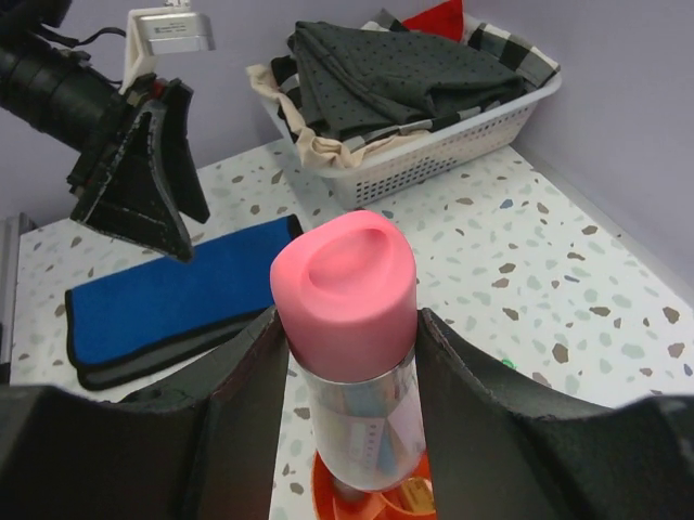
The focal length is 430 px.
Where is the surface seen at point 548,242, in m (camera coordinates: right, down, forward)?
(0.231, -0.029, 0.510)

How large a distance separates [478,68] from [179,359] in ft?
1.627

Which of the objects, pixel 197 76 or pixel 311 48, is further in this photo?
pixel 197 76

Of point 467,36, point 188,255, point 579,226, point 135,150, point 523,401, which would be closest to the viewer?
point 523,401

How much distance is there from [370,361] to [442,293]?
373 mm

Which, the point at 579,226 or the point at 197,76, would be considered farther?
the point at 197,76

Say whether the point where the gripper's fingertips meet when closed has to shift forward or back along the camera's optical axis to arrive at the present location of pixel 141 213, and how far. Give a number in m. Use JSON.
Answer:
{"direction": "forward", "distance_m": 0.156}

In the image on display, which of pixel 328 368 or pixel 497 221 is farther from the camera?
pixel 497 221

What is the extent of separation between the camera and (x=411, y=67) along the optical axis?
542mm

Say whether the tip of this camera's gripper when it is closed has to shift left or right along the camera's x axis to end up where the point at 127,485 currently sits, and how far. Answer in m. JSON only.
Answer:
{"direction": "left", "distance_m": 0.026}

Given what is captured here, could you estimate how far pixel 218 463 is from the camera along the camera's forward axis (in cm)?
7.1

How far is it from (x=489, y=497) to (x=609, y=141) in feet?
1.785

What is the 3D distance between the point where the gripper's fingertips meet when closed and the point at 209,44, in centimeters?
23.9

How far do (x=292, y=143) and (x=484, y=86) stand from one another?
0.236 m

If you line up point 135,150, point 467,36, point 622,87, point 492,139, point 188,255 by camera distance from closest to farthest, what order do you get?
point 135,150 < point 188,255 < point 622,87 < point 492,139 < point 467,36

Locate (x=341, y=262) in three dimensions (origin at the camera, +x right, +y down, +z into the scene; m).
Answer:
(-0.004, -0.001, 0.119)

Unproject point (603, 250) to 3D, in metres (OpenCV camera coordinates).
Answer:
(0.289, -0.018, 0.494)

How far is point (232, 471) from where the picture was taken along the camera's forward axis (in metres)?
0.079

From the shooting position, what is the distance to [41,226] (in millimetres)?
667

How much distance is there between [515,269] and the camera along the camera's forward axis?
492 mm

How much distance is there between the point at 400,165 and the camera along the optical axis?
20.35 inches

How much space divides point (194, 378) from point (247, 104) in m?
0.648

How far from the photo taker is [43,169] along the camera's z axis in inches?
23.91

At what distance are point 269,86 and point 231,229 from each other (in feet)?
0.670

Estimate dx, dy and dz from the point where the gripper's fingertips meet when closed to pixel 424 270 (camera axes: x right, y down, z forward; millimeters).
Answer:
(83, -13, 356)

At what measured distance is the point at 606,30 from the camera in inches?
17.52

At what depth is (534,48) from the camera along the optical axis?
0.511m
